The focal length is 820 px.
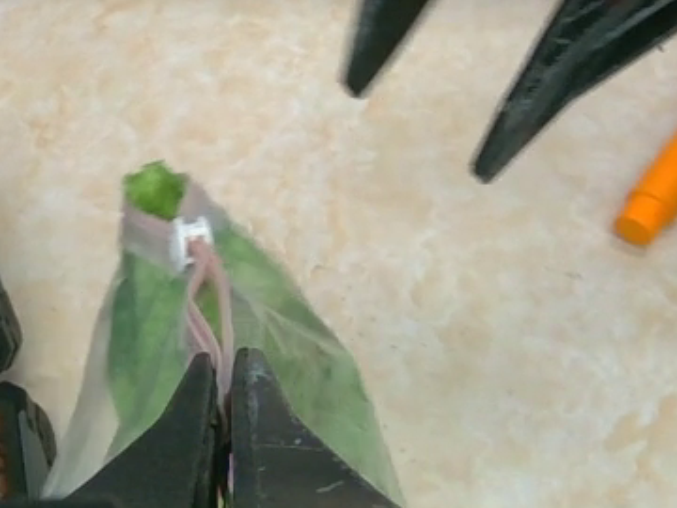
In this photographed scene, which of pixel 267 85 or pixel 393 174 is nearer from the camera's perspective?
pixel 393 174

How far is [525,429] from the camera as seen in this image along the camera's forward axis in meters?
0.48

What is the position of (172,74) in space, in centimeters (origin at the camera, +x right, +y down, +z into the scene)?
(-14.8, -15.9, 70.8)

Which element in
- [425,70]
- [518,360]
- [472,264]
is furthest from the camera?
[425,70]

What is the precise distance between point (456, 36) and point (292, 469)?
63.3 centimetres

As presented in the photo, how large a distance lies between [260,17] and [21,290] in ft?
1.08

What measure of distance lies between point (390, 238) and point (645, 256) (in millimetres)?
160

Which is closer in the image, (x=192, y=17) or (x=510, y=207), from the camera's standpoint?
(x=510, y=207)

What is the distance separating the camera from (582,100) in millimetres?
622

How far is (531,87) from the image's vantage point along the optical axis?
186mm

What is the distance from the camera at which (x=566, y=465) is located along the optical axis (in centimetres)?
46.4

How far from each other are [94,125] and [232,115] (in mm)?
124

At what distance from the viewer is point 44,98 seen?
0.71m

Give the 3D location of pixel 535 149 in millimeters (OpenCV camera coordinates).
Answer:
(137, -74, 601)

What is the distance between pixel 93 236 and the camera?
0.61 meters

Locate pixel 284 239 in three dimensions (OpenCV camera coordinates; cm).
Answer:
(-4.0, -1.0, 58.2)

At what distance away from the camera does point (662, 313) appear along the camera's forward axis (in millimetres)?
512

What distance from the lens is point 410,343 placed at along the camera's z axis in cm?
52.0

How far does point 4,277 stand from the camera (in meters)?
0.59

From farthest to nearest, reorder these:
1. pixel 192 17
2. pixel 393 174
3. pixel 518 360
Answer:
pixel 192 17
pixel 393 174
pixel 518 360

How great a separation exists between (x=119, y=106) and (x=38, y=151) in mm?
80

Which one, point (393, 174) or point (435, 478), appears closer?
point (435, 478)

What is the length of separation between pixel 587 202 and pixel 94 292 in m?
0.35
